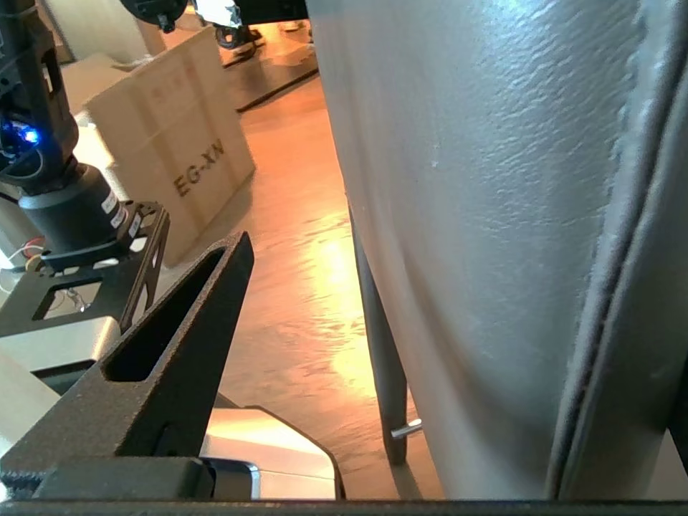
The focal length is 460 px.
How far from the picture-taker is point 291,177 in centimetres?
164.4

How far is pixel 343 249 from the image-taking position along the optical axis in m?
1.28

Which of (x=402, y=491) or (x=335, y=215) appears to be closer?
(x=402, y=491)

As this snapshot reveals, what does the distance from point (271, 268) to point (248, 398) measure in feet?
1.34

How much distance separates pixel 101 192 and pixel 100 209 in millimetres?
19

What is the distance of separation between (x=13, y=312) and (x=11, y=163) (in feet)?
0.49

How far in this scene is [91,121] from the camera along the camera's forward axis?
3.417ft

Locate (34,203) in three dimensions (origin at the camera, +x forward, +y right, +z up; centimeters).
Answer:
(52.3, -32.7, 5.8)

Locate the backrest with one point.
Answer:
(504, 237)

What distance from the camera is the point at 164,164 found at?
4.103 feet

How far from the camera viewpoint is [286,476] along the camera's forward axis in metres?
0.56

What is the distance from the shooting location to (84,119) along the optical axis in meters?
1.04

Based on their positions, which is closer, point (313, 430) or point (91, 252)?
point (91, 252)

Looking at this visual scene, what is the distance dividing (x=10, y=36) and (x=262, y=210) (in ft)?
3.53

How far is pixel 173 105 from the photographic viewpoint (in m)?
1.25

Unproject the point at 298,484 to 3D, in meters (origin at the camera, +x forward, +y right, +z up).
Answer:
(0.553, -0.053, -0.269)

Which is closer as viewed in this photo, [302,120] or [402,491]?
[402,491]

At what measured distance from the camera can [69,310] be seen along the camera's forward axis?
0.52 m
